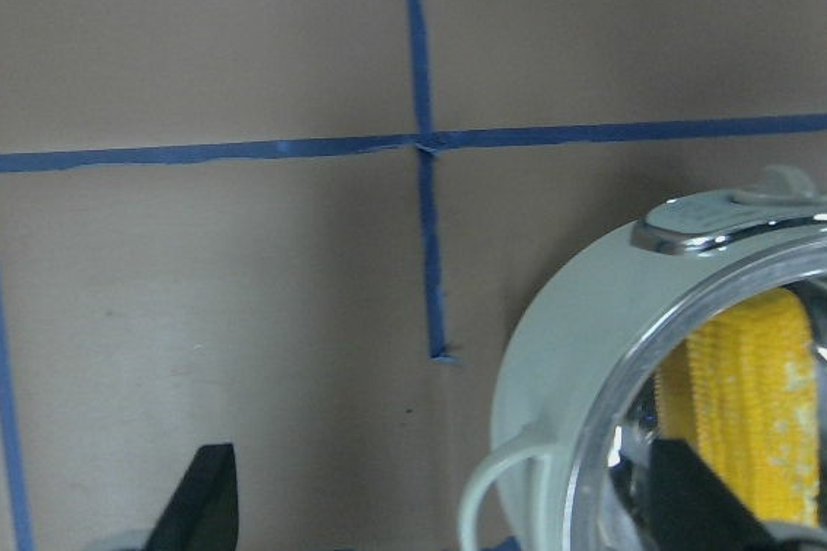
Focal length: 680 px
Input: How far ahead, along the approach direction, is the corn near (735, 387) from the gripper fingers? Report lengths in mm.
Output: 167
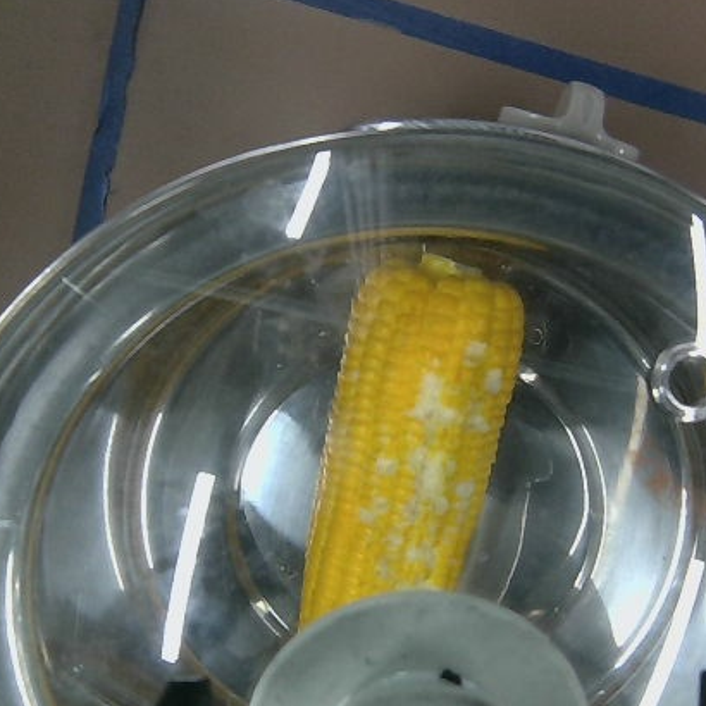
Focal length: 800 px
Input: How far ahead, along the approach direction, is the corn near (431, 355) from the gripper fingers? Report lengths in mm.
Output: 64
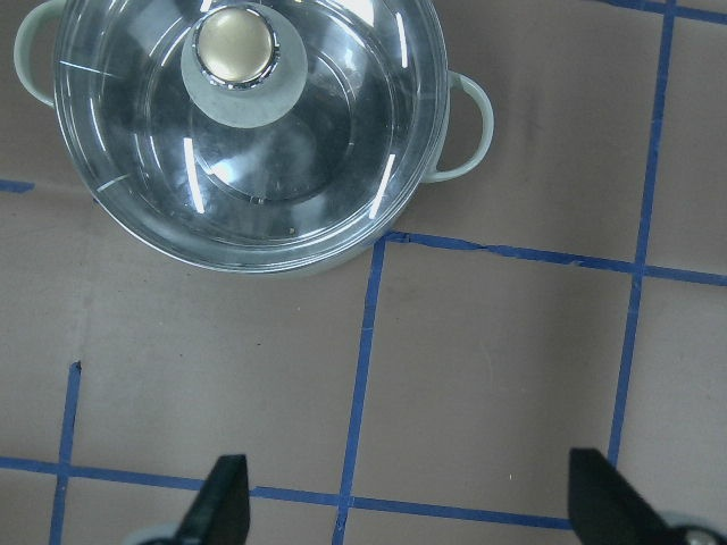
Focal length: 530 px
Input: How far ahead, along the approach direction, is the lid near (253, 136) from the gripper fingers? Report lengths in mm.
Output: 272
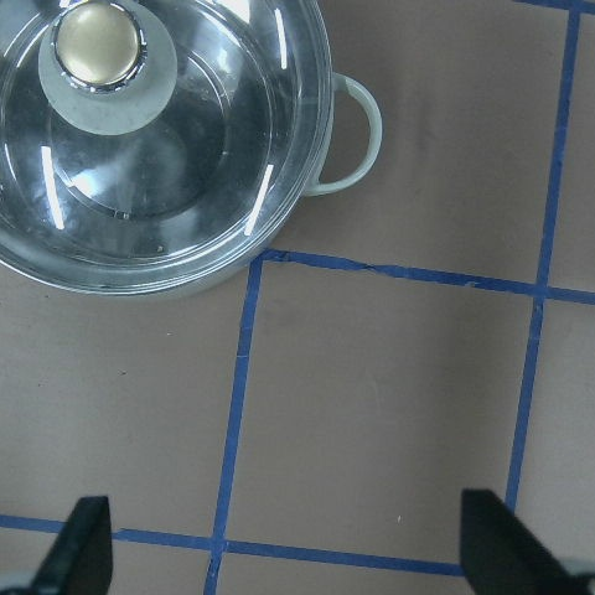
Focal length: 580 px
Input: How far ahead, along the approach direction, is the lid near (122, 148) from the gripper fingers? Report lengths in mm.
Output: 273
